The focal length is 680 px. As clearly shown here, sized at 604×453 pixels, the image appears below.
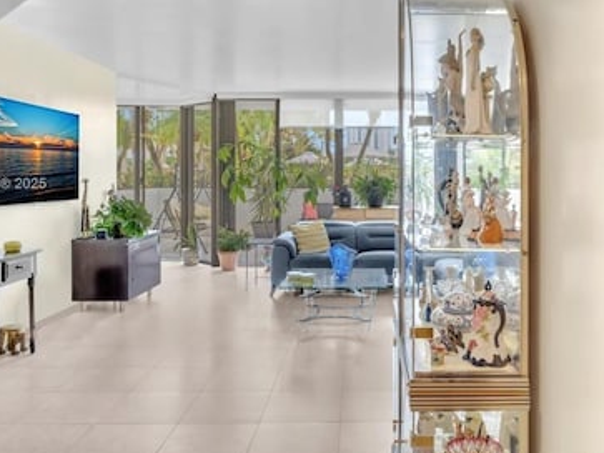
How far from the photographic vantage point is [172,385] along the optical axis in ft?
14.8

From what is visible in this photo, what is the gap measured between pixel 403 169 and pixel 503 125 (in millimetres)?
392

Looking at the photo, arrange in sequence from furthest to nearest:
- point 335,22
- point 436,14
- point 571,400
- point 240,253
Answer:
point 240,253 → point 335,22 → point 436,14 → point 571,400

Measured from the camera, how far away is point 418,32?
2.25 m

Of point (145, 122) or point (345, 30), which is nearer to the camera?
point (345, 30)

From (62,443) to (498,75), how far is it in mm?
2827

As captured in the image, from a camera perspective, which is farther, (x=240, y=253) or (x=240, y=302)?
(x=240, y=253)

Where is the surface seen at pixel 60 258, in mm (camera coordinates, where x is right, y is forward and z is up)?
(-2214, 6559, -288)

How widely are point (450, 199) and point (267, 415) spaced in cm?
212

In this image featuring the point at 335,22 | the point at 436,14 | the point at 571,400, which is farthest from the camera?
the point at 335,22

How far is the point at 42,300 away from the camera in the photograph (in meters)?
6.25

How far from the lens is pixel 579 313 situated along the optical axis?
1704mm

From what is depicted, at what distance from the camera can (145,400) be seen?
425cm

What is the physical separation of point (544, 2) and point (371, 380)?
308cm

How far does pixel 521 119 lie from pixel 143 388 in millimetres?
3232

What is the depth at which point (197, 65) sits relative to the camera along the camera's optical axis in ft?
23.6

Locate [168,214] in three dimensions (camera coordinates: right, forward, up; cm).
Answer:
(-199, 1052, 20)

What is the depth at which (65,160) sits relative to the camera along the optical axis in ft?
21.2

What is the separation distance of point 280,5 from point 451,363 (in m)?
3.08

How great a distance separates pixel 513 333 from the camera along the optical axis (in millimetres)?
2150

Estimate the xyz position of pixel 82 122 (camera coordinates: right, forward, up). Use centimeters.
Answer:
(-218, 697, 105)

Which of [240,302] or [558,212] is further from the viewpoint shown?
[240,302]

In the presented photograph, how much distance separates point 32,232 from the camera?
19.7ft
